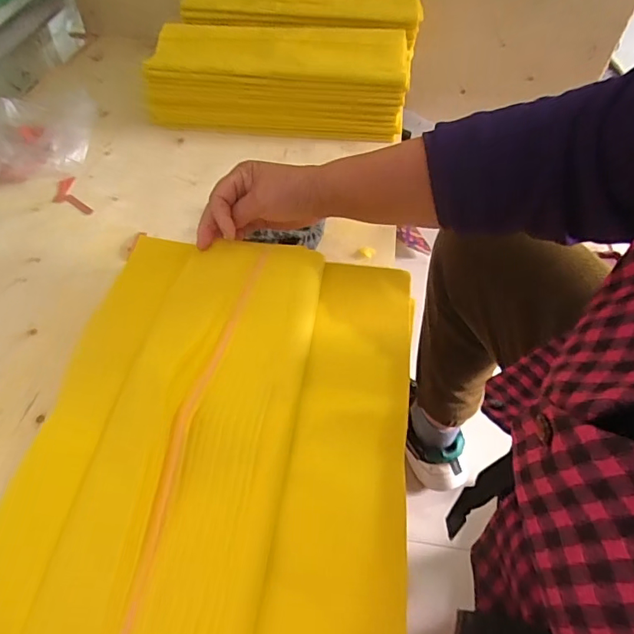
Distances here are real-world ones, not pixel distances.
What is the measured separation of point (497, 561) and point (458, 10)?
860 mm

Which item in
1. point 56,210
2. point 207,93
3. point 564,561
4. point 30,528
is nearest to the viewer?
point 564,561

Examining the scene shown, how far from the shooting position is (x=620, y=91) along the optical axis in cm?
30.8

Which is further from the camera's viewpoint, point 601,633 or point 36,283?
point 36,283

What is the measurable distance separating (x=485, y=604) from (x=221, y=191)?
1.357 ft

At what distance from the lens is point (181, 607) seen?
0.27 meters

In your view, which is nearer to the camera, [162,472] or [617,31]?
[162,472]

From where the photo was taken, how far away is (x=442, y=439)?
76.0 centimetres

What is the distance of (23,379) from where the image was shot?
0.45 m

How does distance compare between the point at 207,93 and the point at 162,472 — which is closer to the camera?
the point at 162,472

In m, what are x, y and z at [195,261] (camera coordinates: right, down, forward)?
(-0.111, -0.051, 0.413)

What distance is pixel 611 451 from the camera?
208 millimetres

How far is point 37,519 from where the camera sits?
30.1 cm

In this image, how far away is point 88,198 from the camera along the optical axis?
59.5cm

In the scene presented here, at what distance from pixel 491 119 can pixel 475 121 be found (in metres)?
0.01

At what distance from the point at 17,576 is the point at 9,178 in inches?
20.64

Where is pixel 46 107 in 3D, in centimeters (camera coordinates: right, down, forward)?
(-40.0, -30.9, 64.9)

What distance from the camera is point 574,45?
2.799 ft

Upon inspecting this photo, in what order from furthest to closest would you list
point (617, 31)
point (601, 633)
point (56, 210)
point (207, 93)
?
point (617, 31) → point (207, 93) → point (56, 210) → point (601, 633)

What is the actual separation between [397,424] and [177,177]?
1.497 ft

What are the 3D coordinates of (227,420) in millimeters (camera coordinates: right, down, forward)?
(-64, 72, 325)

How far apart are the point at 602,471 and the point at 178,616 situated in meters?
0.24

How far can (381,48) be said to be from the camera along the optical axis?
0.68m
